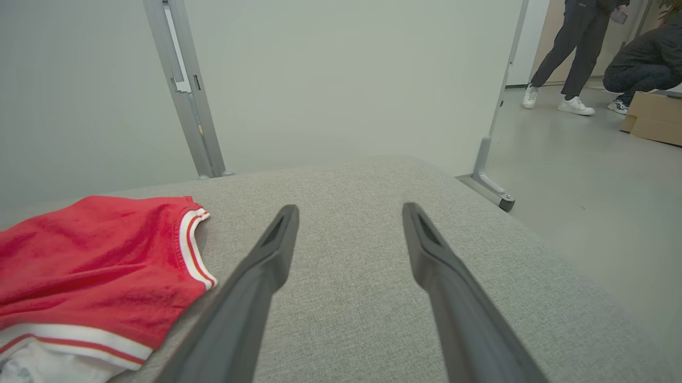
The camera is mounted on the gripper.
I'm checking: the garment at (x=91, y=250) further than 150 mm from the camera? Answer yes or no. Answer: Yes
Camera distance of the spot at pixel (x=214, y=166)? I need it in mm. Answer: 751 mm
When you look at this photo, can you tell me which of the two, the spot at pixel (x=345, y=349) or the spot at pixel (x=249, y=72), is positioned farther away from the camera that took it? Answer: The spot at pixel (x=249, y=72)
Camera distance of the spot at pixel (x=219, y=171)? I need it in mm. Answer: 761 mm
Measure the straight-line distance from the spot at pixel (x=57, y=208) to the garment at (x=91, y=250). I need it in mm. Answer: 230 mm
i need the depth for the spot at pixel (x=228, y=206)
I need it in mm. Answer: 361 mm
please estimate depth for the spot at pixel (x=57, y=208)
I need it in mm. Answer: 371 mm
Tell me the distance from the viewpoint to the spot at pixel (x=464, y=288). I need it in mm. Answer: 69 mm
